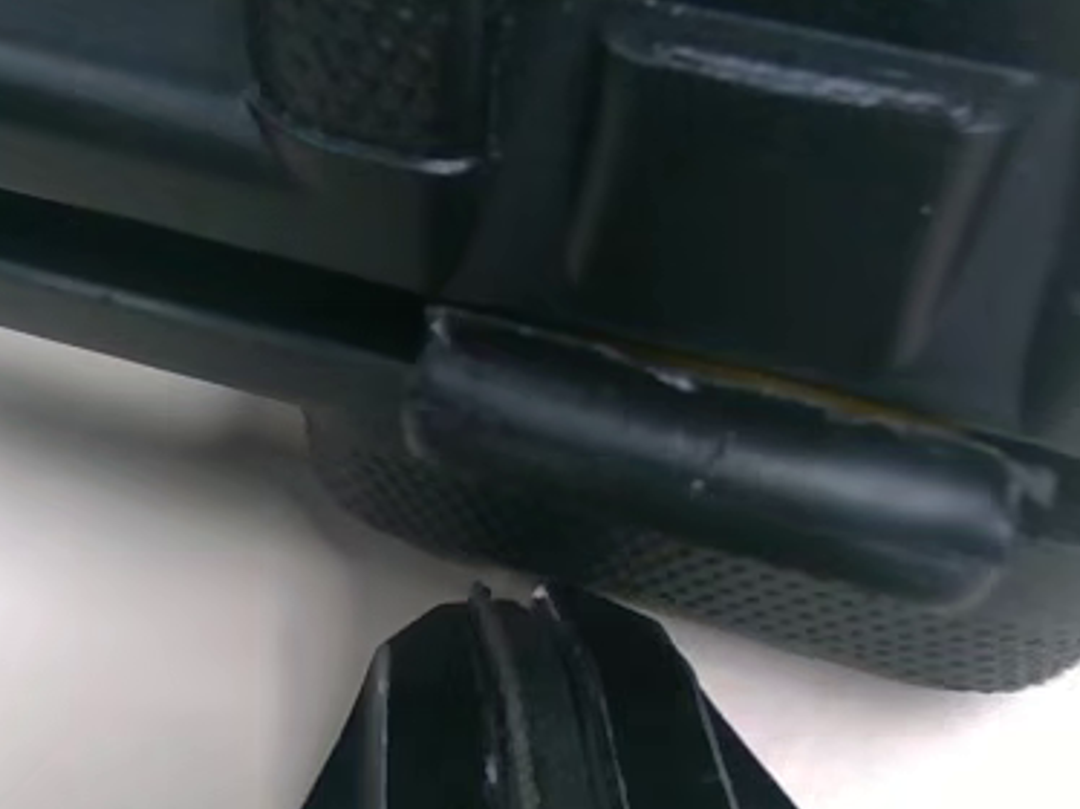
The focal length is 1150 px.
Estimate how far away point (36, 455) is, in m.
0.114
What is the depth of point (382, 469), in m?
0.090
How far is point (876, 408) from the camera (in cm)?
6.4
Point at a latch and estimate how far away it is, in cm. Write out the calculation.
Location: (711, 472)
Edge pixels: (409, 386), (1016, 540)
Span in pixels = sqrt((1016 - 409)**2 + (540 - 386)**2) = 626 px
Physical span ~ 3.6 cm
Distance from the camera = focal length * physical span / span in pixels = 1150 * 3.6 / 626 = 6.6 cm
